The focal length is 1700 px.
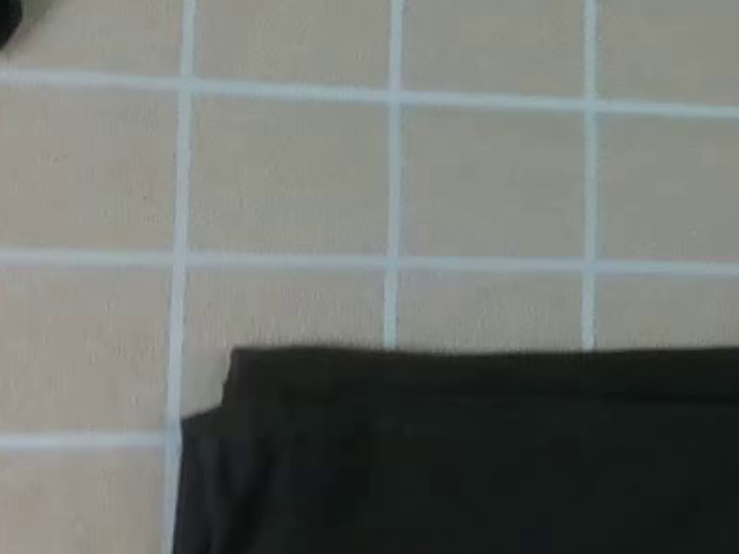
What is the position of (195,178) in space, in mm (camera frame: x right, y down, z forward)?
(-39, -23, 395)

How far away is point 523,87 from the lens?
407 mm

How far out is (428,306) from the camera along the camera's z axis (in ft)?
1.31

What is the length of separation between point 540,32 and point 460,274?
0.06 m

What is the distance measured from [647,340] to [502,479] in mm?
49

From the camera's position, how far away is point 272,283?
1.299ft

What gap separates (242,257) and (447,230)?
4.8 cm

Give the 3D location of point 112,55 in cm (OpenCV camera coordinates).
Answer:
(-5.7, -5.0, 39.3)

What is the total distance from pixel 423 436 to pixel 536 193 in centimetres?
6.4

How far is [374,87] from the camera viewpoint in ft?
1.32

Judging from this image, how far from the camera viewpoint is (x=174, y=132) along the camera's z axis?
1.293 feet

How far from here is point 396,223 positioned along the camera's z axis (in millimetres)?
401

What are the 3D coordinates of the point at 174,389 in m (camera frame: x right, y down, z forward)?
(-0.043, 0.025, 0.392)

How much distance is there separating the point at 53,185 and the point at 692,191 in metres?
0.15

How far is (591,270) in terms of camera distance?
1.336 feet

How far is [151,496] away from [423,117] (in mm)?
105

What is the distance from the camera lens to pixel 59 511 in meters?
0.39

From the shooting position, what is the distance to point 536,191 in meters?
0.41
